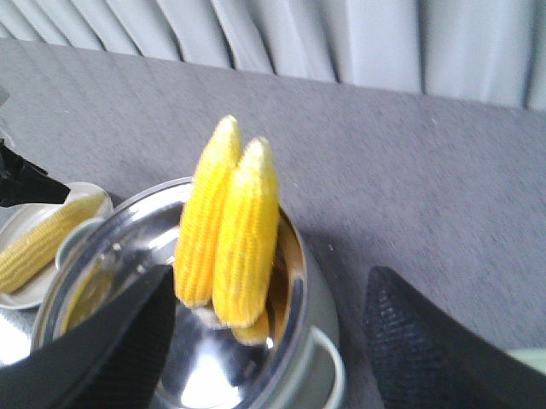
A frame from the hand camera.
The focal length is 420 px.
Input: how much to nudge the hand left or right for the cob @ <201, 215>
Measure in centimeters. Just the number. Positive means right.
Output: -5.7
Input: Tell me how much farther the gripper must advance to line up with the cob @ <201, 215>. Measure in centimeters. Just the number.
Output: 22.7
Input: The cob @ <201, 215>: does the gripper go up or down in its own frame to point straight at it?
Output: down
